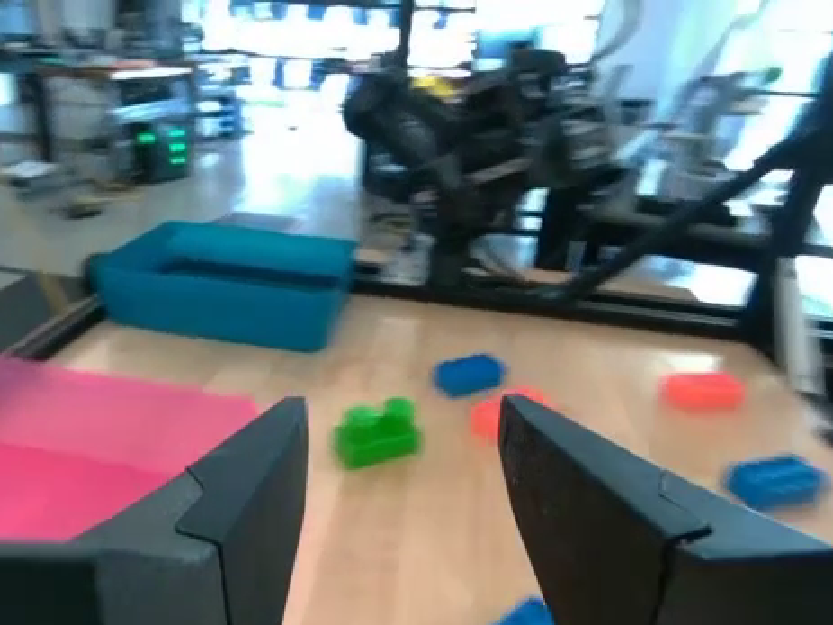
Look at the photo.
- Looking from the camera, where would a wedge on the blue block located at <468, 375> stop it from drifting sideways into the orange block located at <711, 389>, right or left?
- right
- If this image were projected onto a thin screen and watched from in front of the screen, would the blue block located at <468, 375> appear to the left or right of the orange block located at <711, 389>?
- left
